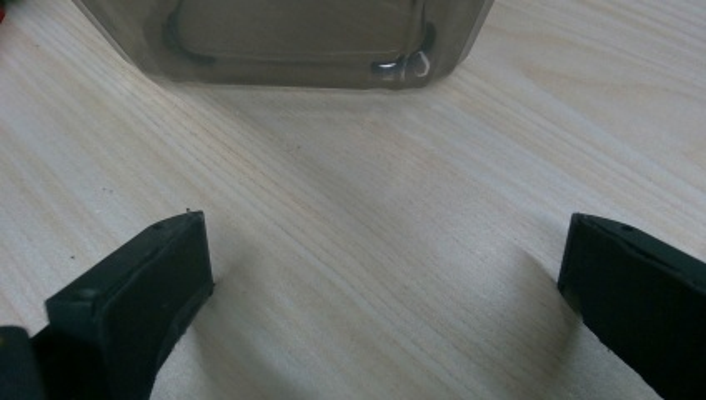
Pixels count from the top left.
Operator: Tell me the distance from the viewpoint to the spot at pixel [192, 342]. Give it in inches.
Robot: 3.6 in.
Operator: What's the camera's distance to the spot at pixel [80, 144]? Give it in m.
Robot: 0.120 m.
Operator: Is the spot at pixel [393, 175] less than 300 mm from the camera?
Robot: Yes.
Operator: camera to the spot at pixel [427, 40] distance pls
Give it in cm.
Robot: 13.8 cm.
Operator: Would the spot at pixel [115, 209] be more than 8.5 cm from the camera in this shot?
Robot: Yes.
